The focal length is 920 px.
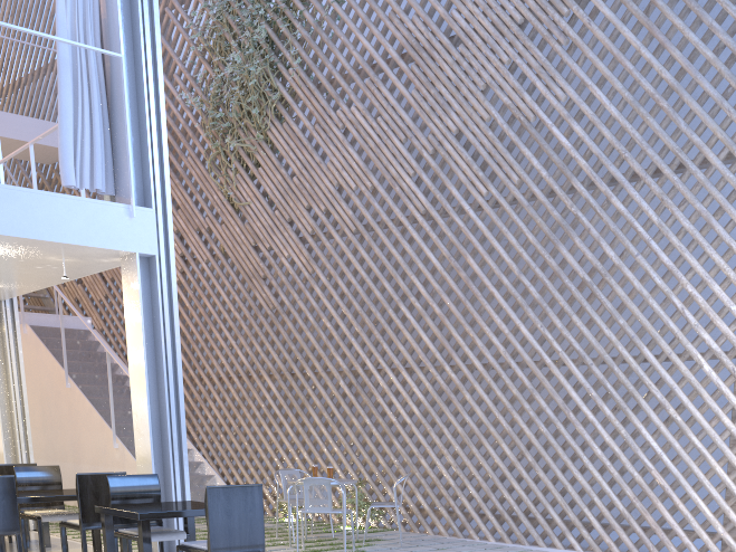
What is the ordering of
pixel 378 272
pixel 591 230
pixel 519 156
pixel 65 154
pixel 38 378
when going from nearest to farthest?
pixel 65 154, pixel 591 230, pixel 519 156, pixel 378 272, pixel 38 378

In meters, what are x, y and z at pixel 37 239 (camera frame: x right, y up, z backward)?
(-1.17, 0.09, -3.71)

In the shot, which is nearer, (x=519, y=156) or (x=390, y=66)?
(x=519, y=156)

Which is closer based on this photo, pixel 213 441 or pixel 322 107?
pixel 322 107

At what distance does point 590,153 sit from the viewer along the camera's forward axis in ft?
15.4

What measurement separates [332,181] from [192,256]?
154 cm

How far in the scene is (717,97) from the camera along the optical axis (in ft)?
13.8

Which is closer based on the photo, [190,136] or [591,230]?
[591,230]

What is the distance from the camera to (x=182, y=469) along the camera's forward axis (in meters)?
3.91

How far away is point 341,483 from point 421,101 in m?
2.12

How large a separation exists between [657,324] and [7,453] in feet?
12.3

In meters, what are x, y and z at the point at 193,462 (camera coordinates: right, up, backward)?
(-1.23, -1.23, -6.58)

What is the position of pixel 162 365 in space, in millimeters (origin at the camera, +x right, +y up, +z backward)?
(-824, -353, -3926)

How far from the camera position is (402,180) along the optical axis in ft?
18.0

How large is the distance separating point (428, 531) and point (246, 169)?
8.75 feet

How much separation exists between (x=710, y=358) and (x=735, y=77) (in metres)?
1.06

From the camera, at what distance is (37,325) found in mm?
7452

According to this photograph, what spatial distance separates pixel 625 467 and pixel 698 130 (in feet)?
4.62

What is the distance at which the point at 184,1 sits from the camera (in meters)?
7.29

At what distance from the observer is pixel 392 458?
17.5ft

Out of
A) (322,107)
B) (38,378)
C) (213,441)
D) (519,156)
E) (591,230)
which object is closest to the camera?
(591,230)

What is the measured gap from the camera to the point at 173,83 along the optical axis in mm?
7187

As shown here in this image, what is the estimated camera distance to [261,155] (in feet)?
20.9
